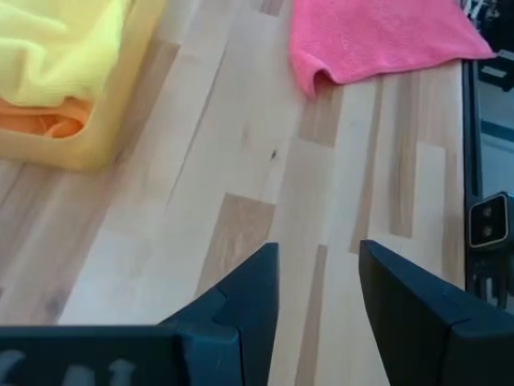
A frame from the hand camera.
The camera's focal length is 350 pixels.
**Splitting the image down the middle, would the right piece hold less or more of the orange cloth @ (55,122) than the left piece? Answer in JSON.**
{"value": "less"}

**To centre the orange cloth @ (55,122), which direction would be counterproductive to pan, left or right? Answer in JSON.**
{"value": "right"}

